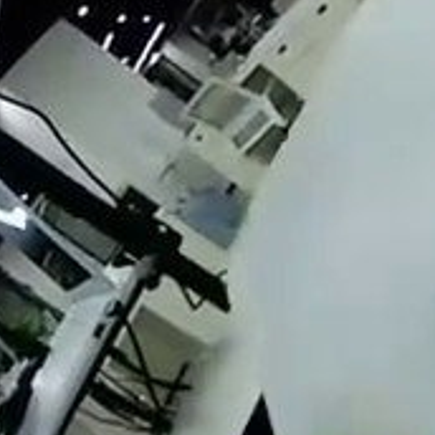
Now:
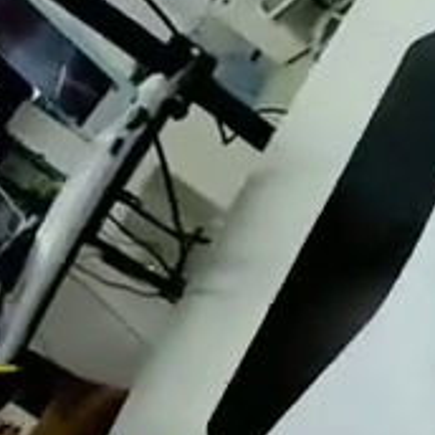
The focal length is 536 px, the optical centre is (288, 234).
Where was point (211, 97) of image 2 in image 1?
[179, 268]
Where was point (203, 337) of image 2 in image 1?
out of view
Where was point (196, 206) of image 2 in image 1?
[180, 342]
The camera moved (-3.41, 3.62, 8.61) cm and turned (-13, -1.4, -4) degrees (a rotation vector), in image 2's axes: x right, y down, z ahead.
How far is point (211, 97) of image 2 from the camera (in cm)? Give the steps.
In image 1: (179, 268)
Lens distortion: too large to triangulate
Depth by eye ≈ 57.7 cm
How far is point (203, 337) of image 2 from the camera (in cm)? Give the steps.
In image 1: out of view, so can't triangulate
Depth by eye ≈ 39.0 cm
